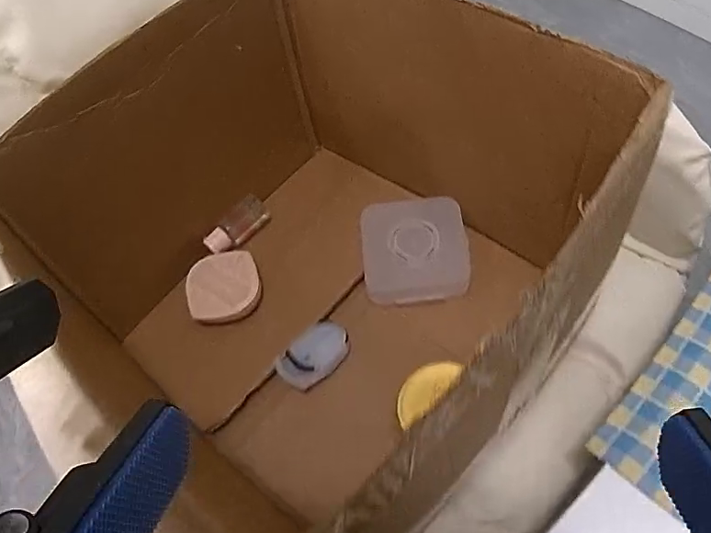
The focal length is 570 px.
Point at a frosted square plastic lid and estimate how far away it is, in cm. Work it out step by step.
Pixel: (415, 244)
Endpoints: (363, 257), (468, 245)
Apparent size = √((468 - 363)² + (257 - 245)²) = 106 px
Physical size ≈ 8.0 cm
Depth = focal length · physical size / apparent size = 570 · 8.0 / 106 = 43.0 cm
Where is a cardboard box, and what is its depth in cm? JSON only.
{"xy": [323, 87], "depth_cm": 45.6}
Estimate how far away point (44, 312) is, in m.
0.124
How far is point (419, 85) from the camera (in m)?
0.383
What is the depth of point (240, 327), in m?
0.427
